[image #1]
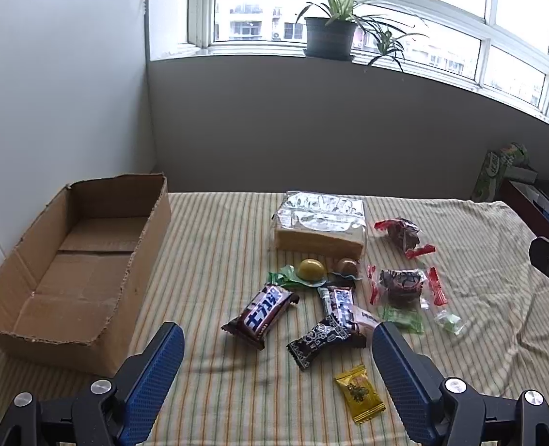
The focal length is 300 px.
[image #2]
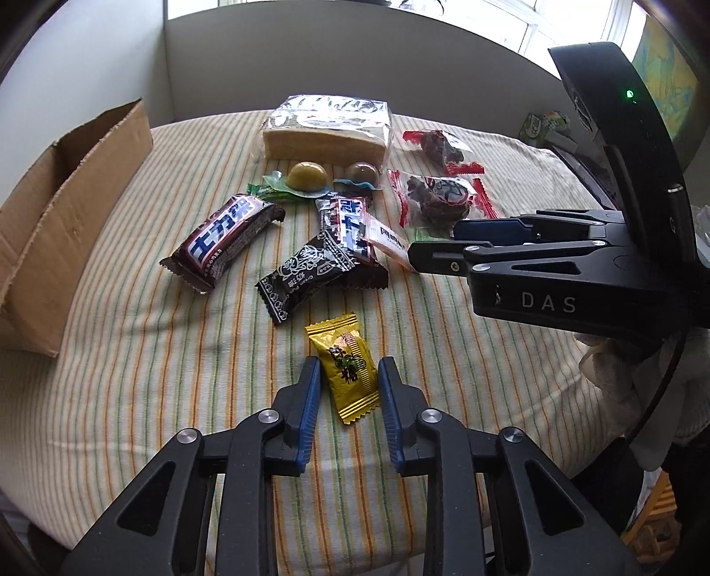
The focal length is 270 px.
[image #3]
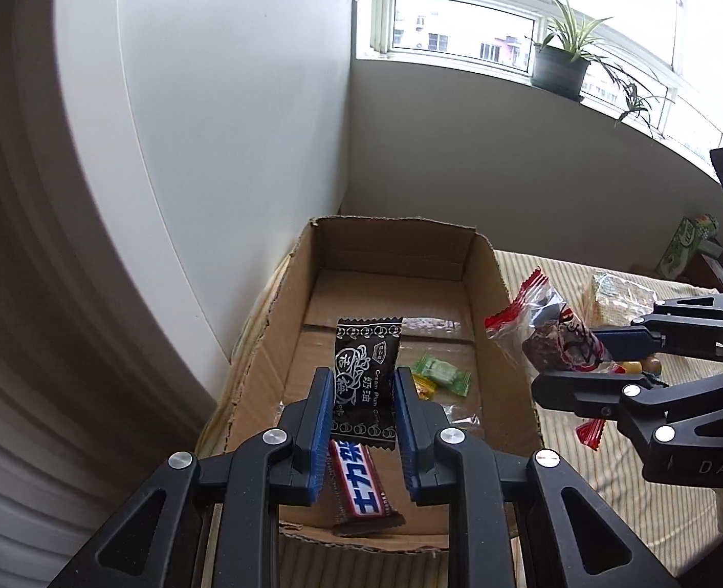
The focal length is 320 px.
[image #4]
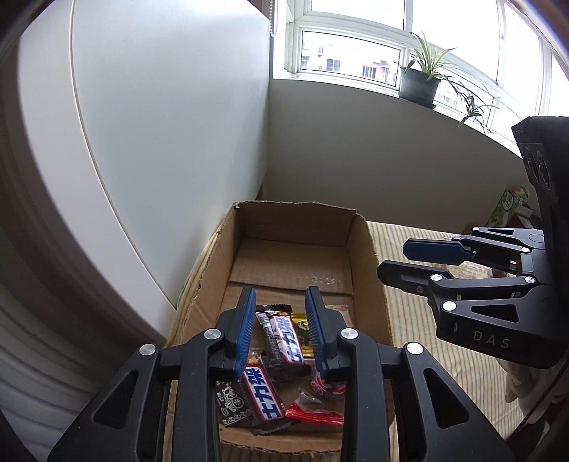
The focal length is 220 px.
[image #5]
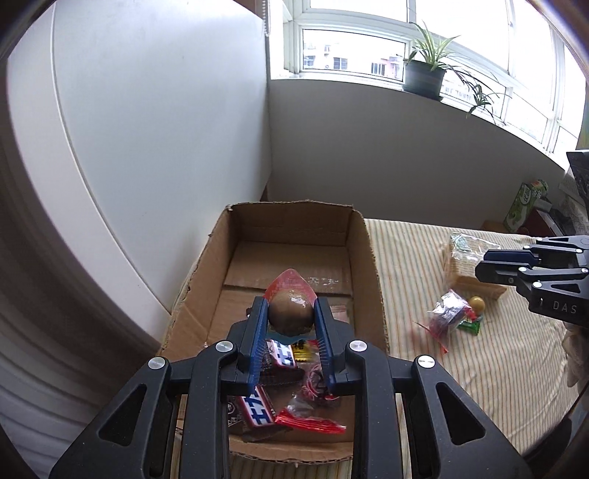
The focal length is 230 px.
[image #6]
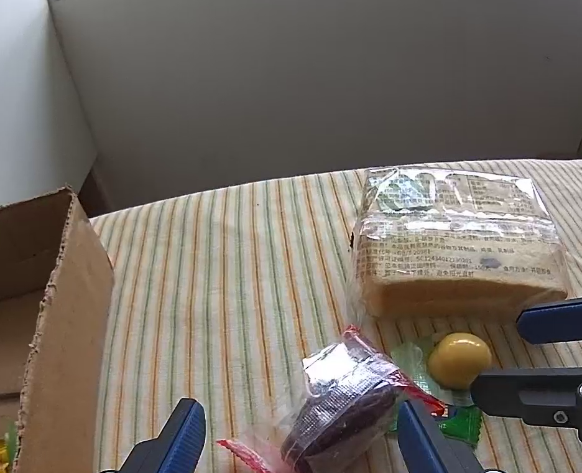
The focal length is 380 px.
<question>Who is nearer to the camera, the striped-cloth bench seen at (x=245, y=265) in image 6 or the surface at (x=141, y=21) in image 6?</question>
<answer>the striped-cloth bench seen at (x=245, y=265) in image 6</answer>
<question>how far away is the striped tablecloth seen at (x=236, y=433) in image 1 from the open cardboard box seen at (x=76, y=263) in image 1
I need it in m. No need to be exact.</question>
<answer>around 0.27 m</answer>
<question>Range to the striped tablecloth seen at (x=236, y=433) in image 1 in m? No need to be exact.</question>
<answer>around 0.18 m</answer>
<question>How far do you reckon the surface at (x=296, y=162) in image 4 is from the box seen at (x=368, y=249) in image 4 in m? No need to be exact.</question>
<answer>around 0.56 m</answer>
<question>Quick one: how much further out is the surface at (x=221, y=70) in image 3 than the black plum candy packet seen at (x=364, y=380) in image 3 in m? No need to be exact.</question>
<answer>around 0.04 m</answer>
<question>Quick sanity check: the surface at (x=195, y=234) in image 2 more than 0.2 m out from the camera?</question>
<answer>no</answer>
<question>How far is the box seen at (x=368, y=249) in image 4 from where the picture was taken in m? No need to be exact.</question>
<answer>around 0.23 m</answer>
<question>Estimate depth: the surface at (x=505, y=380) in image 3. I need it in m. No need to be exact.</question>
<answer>around 0.19 m</answer>
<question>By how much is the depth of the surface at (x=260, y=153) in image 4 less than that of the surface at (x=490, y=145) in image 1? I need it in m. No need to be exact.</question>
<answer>0.24 m</answer>
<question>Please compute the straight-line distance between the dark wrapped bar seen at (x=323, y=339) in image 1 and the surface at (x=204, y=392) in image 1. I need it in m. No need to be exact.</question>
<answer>around 0.11 m</answer>
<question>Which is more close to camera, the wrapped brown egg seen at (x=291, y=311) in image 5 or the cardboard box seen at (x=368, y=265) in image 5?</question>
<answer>the wrapped brown egg</answer>
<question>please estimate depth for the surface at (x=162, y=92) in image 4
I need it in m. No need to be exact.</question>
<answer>around 0.14 m</answer>
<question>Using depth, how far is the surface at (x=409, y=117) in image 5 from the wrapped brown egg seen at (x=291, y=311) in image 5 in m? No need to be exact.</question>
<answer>around 0.72 m</answer>
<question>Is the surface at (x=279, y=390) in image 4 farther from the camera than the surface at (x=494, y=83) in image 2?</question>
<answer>no</answer>
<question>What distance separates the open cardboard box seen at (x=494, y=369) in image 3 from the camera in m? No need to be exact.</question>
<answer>around 0.21 m</answer>
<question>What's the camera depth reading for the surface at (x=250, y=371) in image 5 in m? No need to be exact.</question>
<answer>around 0.07 m</answer>
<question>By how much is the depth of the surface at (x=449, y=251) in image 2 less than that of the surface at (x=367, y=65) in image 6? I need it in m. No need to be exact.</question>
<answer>0.49 m</answer>
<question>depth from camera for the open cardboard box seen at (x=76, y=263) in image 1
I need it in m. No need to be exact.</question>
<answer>around 0.31 m</answer>
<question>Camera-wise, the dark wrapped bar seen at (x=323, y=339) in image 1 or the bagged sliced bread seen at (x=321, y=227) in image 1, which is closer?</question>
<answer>the dark wrapped bar</answer>
